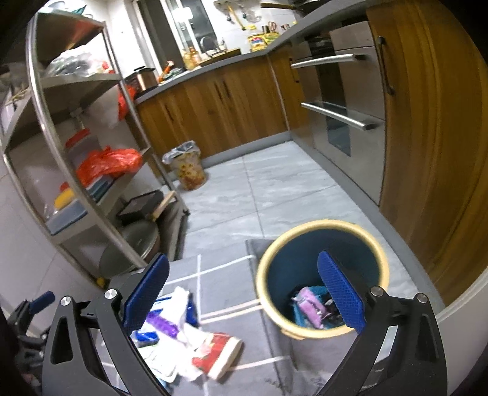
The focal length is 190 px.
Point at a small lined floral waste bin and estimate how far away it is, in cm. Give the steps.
Location: (188, 166)
Edge pixels: (175, 175), (200, 157)
Size in the image = sqrt((200 - 175)**2 + (175 - 157)**2) = 31 px
Real size ~ 21.6 cm
Depth = focal length * real size / size in the image = 190 * 21.6 / 31 = 132.4 cm
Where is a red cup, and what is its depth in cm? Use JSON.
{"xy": [218, 350], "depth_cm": 24.1}
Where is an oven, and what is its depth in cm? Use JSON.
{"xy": [345, 122], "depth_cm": 51.6}
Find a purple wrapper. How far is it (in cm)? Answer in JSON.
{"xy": [310, 308], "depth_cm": 38.5}
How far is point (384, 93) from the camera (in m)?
0.319
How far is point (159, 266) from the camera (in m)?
0.090
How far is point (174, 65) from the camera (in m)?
1.523
